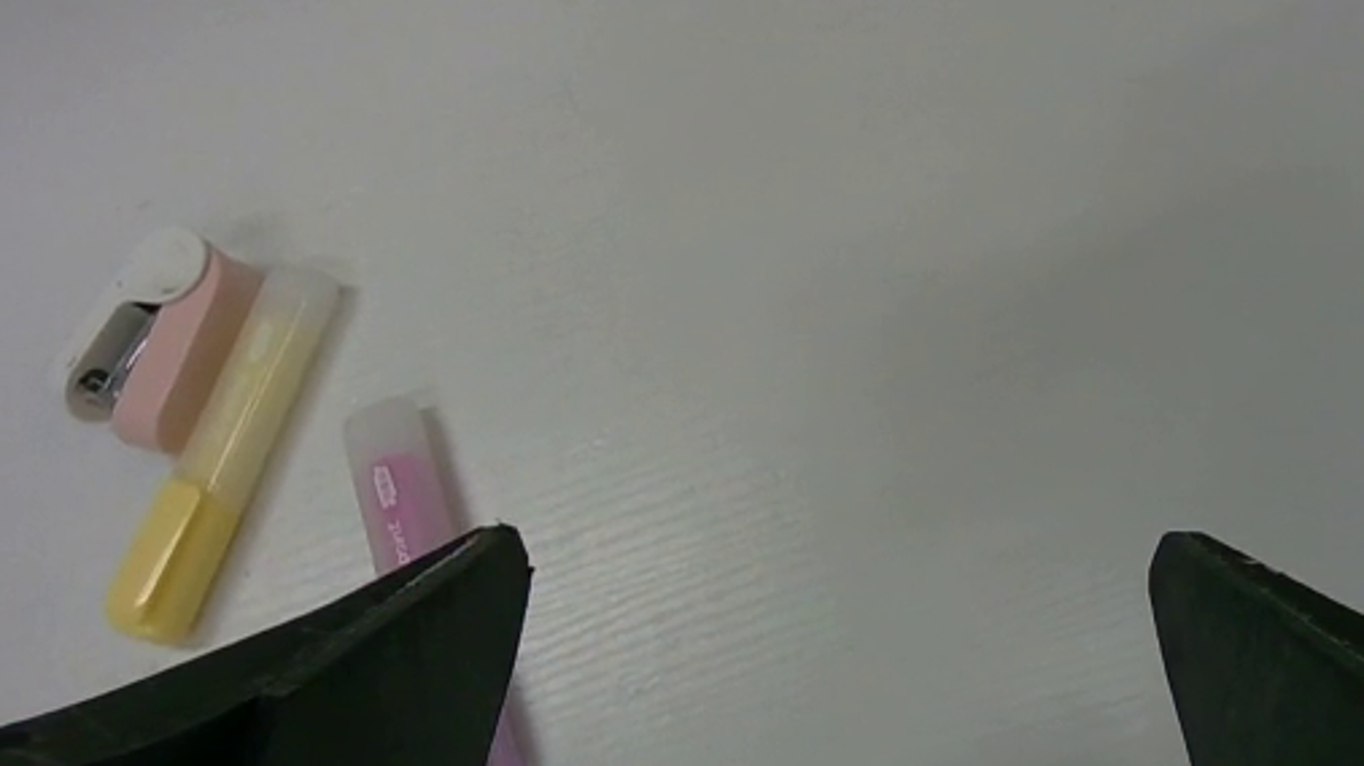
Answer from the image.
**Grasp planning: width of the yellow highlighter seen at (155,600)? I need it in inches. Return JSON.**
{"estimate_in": 0.9}

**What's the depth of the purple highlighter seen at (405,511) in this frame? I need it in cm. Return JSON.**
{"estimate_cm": 29.2}

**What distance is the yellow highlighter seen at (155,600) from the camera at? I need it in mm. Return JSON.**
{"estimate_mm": 292}

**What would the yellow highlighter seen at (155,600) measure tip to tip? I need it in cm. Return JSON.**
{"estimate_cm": 11.6}

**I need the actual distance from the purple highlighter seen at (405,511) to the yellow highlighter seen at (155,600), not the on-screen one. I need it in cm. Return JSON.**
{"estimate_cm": 7.5}

